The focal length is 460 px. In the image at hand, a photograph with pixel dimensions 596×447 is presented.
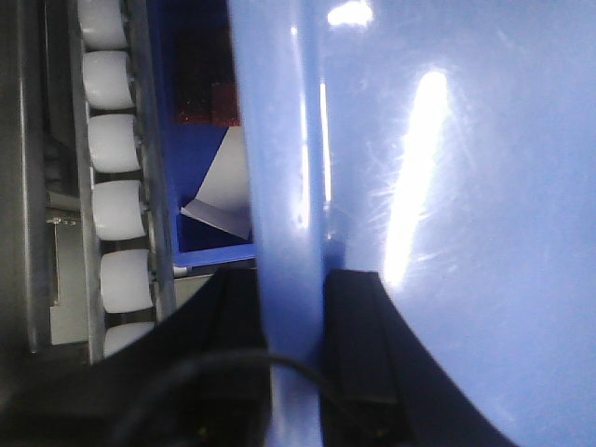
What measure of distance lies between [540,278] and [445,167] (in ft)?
0.181

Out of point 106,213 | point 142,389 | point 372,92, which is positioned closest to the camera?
point 142,389

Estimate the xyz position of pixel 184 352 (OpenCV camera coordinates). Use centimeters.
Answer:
(-1.7, 2.4, 7.4)

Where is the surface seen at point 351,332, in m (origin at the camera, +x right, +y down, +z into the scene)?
(0.012, 0.024, 0.085)

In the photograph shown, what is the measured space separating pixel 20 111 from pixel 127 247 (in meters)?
0.088

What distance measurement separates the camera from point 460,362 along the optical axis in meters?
0.155

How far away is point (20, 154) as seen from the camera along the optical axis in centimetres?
23.7

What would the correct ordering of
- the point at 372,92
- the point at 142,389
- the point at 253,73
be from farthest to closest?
the point at 372,92
the point at 253,73
the point at 142,389

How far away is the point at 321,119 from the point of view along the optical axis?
0.128 meters

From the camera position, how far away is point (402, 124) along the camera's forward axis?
5.21 inches

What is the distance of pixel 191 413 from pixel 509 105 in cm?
12.6

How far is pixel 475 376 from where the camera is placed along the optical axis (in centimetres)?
15.8

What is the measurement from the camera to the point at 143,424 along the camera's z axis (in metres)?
0.060

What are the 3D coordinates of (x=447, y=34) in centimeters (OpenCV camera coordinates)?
(4.6, -4.8, 13.3)

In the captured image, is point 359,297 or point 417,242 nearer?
point 359,297

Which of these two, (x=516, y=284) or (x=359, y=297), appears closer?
(x=359, y=297)

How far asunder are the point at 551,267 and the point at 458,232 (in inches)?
1.56

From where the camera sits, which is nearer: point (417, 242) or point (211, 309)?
point (211, 309)

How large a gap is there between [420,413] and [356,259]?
7.4 centimetres

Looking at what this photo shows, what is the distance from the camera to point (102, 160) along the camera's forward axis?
0.245 meters

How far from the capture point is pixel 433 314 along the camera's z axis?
0.150 meters

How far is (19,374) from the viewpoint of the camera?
0.784 feet

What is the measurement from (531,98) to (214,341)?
12.4 centimetres
